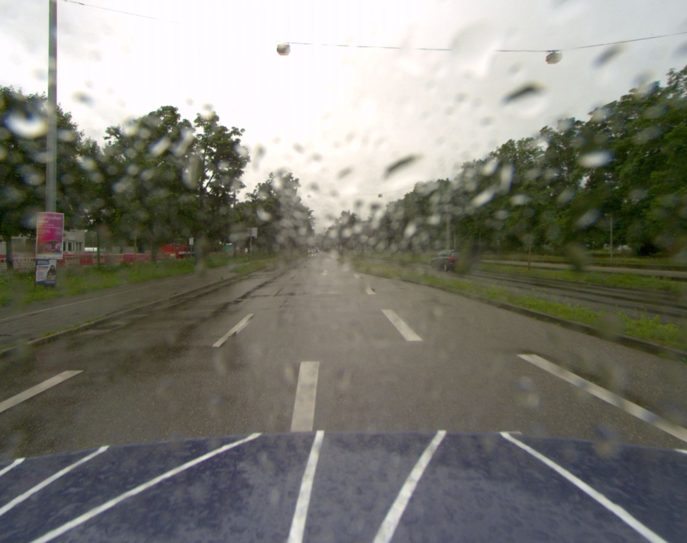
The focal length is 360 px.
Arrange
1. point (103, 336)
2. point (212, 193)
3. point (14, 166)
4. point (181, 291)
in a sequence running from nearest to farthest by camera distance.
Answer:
point (103, 336) < point (181, 291) < point (14, 166) < point (212, 193)

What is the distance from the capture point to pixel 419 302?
1098 cm

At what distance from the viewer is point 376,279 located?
18.3 meters

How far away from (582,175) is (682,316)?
4099cm

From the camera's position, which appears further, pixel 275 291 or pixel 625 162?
pixel 625 162

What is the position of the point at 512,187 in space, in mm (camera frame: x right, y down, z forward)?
(27287, -13716, 59890)

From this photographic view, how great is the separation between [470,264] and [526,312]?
53.5 feet

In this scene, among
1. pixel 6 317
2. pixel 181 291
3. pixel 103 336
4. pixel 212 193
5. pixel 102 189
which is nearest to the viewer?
pixel 103 336

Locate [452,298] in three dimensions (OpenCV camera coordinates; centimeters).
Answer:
(349, 85, 1201)

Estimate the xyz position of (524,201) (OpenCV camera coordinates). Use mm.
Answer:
(11439, -4491, 23647)

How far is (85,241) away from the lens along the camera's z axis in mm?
51094

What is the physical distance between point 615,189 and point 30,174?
45065 mm

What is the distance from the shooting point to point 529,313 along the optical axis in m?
8.55

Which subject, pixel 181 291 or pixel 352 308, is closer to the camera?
pixel 352 308

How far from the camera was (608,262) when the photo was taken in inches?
1401

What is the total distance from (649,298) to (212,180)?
26.8m

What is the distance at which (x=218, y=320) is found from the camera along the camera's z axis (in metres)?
8.76

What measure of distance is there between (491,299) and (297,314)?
540 cm

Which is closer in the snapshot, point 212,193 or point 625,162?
point 212,193

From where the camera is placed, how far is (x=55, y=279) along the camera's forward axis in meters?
11.6

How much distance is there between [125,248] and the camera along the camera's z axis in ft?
192

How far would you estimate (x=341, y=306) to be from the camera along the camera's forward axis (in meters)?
10.4

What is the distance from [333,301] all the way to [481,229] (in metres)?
55.6
